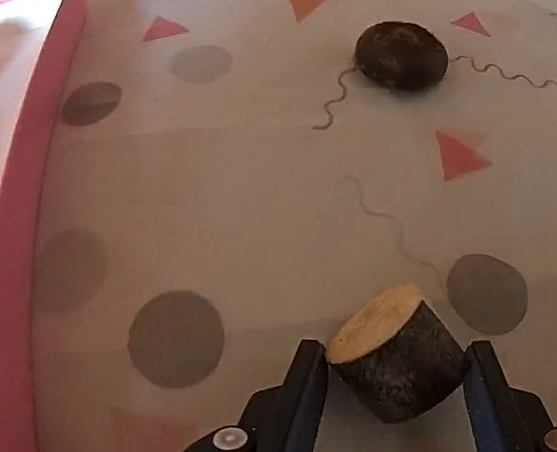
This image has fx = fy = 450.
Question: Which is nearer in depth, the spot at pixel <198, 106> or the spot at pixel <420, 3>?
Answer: spot at pixel <198, 106>

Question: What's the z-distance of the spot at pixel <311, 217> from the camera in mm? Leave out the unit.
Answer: 157

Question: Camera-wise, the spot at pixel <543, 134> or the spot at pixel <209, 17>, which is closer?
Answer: spot at pixel <543, 134>

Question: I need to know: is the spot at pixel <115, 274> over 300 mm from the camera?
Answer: no

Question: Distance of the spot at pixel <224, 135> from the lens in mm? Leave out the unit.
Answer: 179

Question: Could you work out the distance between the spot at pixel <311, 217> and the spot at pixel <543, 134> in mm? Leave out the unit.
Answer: 123

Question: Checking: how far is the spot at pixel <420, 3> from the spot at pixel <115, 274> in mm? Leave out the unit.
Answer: 232

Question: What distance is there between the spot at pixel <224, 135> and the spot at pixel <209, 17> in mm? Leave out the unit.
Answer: 95

